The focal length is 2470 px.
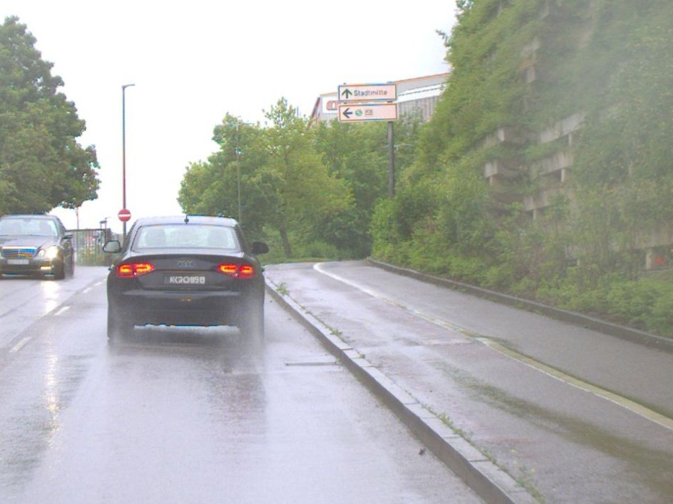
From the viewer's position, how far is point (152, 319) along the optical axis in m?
26.4

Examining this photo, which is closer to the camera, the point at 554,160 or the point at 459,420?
the point at 459,420

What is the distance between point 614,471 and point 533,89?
33.7 metres

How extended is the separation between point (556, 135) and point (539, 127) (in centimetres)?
35

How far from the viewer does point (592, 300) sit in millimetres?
29204

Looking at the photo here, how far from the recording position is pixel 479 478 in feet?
44.6

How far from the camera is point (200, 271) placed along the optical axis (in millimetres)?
26424

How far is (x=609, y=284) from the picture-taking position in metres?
28.1

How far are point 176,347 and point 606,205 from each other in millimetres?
9101

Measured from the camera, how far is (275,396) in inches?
1046

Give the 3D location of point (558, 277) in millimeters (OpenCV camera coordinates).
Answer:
(2973, 343, 33401)

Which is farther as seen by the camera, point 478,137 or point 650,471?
point 478,137

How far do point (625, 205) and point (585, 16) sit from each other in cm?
1434

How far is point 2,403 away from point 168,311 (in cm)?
785

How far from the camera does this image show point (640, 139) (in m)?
32.1

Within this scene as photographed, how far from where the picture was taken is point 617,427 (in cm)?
1518

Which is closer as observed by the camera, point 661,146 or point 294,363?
point 294,363

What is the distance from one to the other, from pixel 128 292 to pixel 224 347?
1.33m

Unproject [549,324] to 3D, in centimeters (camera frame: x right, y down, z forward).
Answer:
(233, 79, 2728)

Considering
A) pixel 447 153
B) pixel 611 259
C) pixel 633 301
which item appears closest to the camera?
pixel 633 301

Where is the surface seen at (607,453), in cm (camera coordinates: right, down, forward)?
(150, 111, 1380)

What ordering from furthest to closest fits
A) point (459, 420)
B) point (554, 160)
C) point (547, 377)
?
point (554, 160) → point (547, 377) → point (459, 420)

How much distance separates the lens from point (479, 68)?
57388 mm
